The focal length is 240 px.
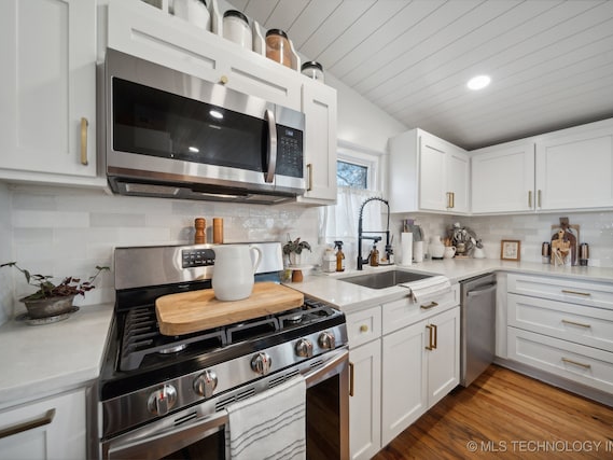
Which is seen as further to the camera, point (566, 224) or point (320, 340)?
point (566, 224)

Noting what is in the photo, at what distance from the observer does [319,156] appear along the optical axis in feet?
4.84

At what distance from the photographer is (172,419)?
2.14ft

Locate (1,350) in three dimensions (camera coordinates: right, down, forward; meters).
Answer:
(-0.84, 0.33, 0.71)

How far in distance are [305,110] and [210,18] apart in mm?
602

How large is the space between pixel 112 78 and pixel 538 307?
3.00 meters

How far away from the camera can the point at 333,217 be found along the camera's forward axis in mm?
1972

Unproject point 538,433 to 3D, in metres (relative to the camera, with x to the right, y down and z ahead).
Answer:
(1.42, 1.24, 1.40)

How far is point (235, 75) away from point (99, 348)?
1.19 meters

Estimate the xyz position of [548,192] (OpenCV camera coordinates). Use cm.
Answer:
(226, -35, 212)

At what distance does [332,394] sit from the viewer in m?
1.00

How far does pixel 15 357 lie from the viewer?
2.21ft

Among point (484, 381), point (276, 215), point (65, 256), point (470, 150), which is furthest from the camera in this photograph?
point (470, 150)

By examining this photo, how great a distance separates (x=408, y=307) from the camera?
1.36 meters

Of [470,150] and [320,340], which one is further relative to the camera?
[470,150]

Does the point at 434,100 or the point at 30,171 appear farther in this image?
the point at 434,100

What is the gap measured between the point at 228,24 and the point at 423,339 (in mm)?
2060

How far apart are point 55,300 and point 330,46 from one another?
2.14m

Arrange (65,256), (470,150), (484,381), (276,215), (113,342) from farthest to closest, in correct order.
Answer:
(470,150)
(484,381)
(276,215)
(65,256)
(113,342)

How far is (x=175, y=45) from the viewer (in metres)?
1.04

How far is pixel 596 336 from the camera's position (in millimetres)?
1625

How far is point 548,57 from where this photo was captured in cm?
157

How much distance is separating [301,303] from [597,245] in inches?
114
